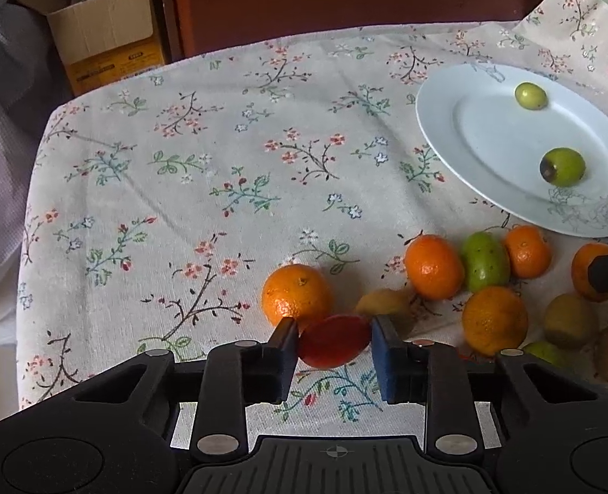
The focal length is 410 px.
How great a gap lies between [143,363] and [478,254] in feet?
0.534

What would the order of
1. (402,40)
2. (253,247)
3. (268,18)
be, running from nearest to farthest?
1. (253,247)
2. (268,18)
3. (402,40)

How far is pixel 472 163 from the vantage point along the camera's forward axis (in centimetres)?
24.6

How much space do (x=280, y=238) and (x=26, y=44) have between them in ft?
1.259

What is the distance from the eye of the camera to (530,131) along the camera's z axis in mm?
280

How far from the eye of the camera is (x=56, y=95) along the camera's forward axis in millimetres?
417

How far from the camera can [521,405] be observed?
0.067 metres

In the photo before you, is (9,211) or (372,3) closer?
(372,3)

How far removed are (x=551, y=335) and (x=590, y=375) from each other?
0.034 metres

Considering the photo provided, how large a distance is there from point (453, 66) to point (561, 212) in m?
0.183

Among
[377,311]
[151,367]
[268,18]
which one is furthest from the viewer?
[268,18]

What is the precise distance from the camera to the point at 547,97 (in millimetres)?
306

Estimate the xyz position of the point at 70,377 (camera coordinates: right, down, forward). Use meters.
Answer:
(-0.117, 0.065, 0.170)

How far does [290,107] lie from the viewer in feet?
0.972

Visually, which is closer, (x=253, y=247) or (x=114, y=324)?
(x=114, y=324)

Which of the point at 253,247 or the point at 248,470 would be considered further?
the point at 253,247

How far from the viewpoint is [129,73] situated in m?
0.441

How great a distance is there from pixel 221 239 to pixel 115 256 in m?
0.064

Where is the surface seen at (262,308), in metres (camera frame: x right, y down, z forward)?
(-0.021, 0.030, 0.199)

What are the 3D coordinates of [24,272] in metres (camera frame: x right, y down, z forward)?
(-0.174, 0.018, 0.209)

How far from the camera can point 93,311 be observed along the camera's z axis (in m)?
0.195

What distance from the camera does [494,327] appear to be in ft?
0.534

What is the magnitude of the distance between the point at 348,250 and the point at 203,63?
0.744 feet
